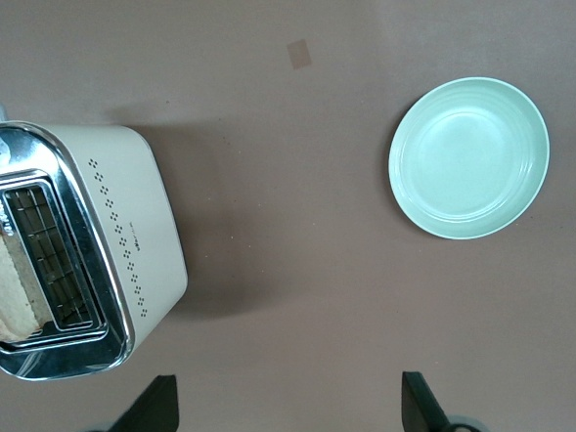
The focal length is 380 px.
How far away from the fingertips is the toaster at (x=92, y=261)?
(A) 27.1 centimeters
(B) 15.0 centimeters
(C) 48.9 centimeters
(A) 27.1 centimeters
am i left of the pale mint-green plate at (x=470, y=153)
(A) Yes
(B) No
(A) Yes
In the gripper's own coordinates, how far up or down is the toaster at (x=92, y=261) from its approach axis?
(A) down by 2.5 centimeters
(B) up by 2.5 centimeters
(B) up by 2.5 centimeters
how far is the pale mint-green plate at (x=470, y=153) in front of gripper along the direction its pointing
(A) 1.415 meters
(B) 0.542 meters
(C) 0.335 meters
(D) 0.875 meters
(C) 0.335 meters
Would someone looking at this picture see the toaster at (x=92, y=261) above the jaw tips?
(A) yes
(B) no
(A) yes
